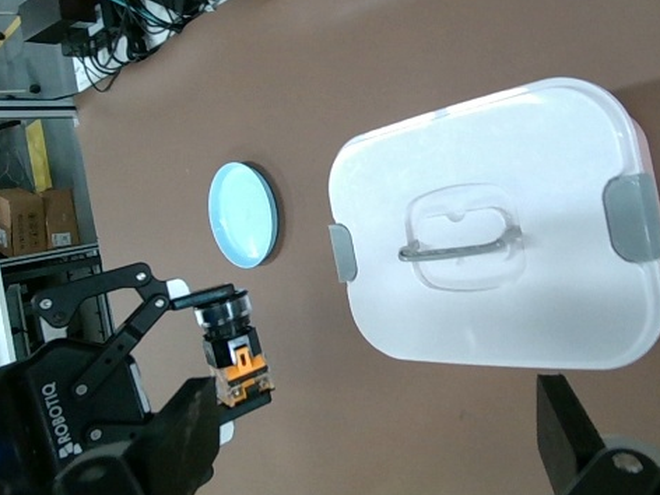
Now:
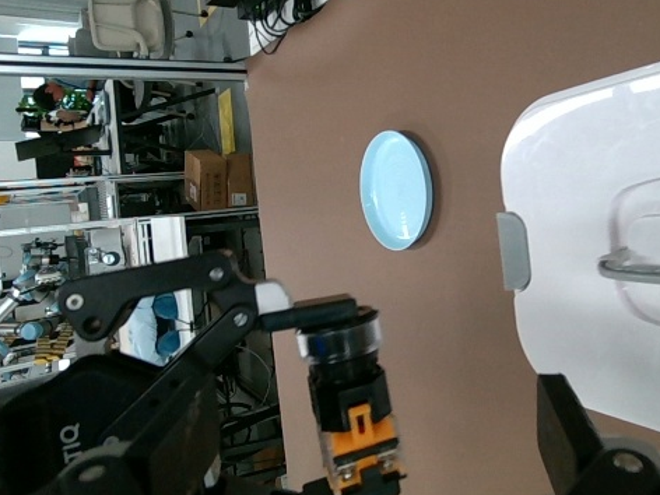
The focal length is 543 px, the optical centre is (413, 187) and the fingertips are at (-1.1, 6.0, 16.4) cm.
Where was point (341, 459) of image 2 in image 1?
[233, 382]
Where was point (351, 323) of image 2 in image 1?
[231, 299]
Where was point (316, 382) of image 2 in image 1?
[211, 339]
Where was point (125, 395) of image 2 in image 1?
[85, 359]
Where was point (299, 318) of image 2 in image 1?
[196, 299]
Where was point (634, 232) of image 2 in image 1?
[421, 229]
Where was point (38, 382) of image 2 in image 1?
[20, 360]
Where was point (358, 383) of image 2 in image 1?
[238, 335]
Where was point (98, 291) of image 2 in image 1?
[62, 295]
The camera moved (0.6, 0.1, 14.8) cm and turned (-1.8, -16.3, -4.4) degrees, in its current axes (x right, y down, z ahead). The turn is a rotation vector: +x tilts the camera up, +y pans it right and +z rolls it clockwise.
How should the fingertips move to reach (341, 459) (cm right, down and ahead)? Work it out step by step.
In image 1: (233, 382)
Lens distortion: small
With the camera's turn undone = (233, 382) rotated by (1.8, 16.3, 4.4) degrees = (382, 345)
Shift in y = 345 - 459 = -114 px
Pixels from centre = 345 - 187 = 158 px
Depth = (focal length * move down - pixels from centre * move ahead) / shift = (543 * 0.1 - 158 * 14.8) / (-114) = (54.3 - 2338.4) / (-114) = -2284.1 / (-114) = 20.0 cm
Right of the camera = (x - centre x) * depth / focal length = (341 - 413) * 20.0 / 543 = -2.7 cm
Down from the camera = (y - centre y) * depth / focal length = (459 - 187) * 20.0 / 543 = 10.0 cm
Offset = (right, down, depth) - fingertips = (-2.7, 10.0, 20.0) - (-1.1, 6.0, 16.4) = (-1.6, 4.0, 3.6) cm
Between the fingers? no
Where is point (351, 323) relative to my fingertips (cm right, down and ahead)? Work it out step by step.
In image 1: (231, 299)
Lens distortion: small
With the camera's turn undone = (231, 299) rotated by (1.8, 16.3, 4.4) degrees = (385, 268)
Shift in y = 268 - 323 = -55 px
Pixels from centre = 268 - 187 = 81 px
Depth = (focal length * move down - pixels from centre * move ahead) / shift = (543 * 0.1 - 81 * 14.8) / (-55) = (54.3 - 1198.8) / (-55) = -1144.5 / (-55) = 20.8 cm
Right of the camera = (x - centre x) * depth / focal length = (351 - 413) * 20.8 / 543 = -2.4 cm
Down from the camera = (y - centre y) * depth / focal length = (323 - 187) * 20.8 / 543 = 5.2 cm
Offset = (right, down, depth) - fingertips = (-2.4, 5.2, 20.8) - (-1.1, 6.0, 16.4) = (-1.3, -0.8, 4.4) cm
Between the fingers? no
